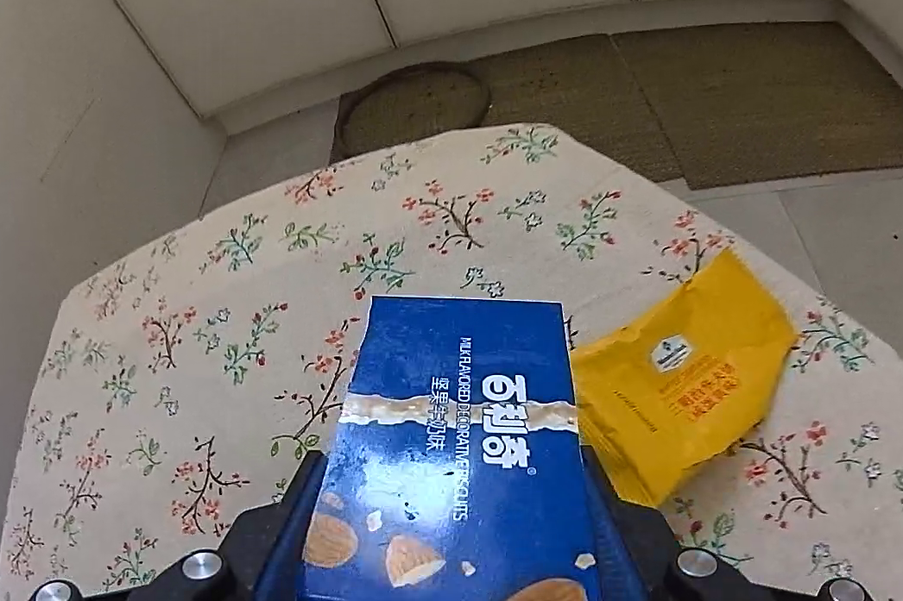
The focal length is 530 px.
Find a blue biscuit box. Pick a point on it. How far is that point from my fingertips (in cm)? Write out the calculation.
Where the fingertips would meet: pixel (454, 478), depth: about 12.9 cm
Blue biscuit box: pixel (448, 557), depth: about 9.1 cm
Ahead = object depth - fingertip depth = 9.1 - 12.9 = -3.8 cm
Right of the fingertips: about -0.1 cm
Down from the fingertips: about 0.5 cm
Distance = sqrt(ahead^2 + right^2 + down^2) = sqrt((-3.8)^2 + (-0.1)^2 + 0.5^2) = 3.8 cm
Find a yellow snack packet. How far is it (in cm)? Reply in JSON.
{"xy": [673, 385], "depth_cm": 21.2}
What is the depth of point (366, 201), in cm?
32.4
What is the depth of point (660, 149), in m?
0.637
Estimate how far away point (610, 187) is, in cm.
29.1
